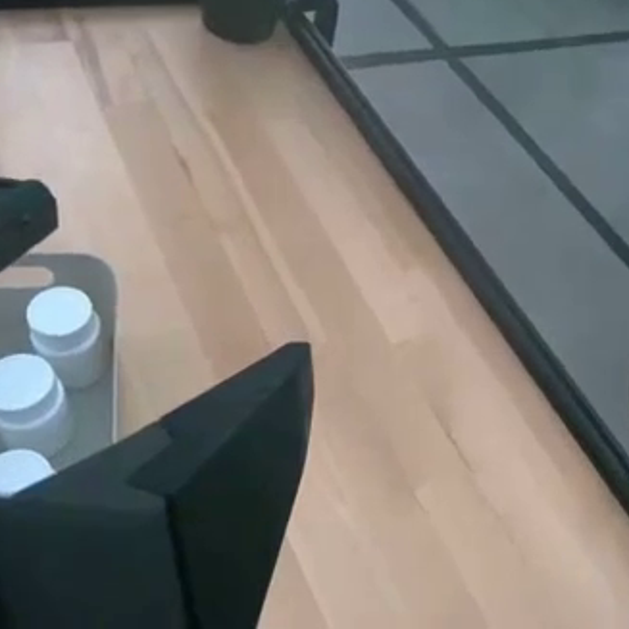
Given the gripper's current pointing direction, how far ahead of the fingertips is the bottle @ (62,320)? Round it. Approx. 26 cm
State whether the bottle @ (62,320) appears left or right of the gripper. Left
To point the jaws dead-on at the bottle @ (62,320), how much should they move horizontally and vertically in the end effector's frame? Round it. 23 cm left; 10 cm down
